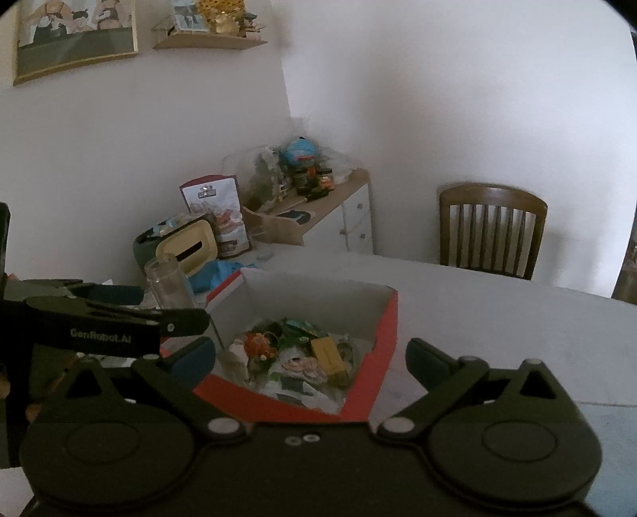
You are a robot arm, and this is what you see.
Q: For the log: distance between the orange toy at (258,345) and point (225,80)? [cm]
A: 94.3 cm
Q: Estimate how far from the lens the orange toy at (258,345) is. [cm]
A: 41.0 cm
Q: camera to point (315,48) longer than camera to the yellow block at (326,352)?
A: yes
Q: Point (392,497) is how far from the camera? [cm]
A: 3.6 cm
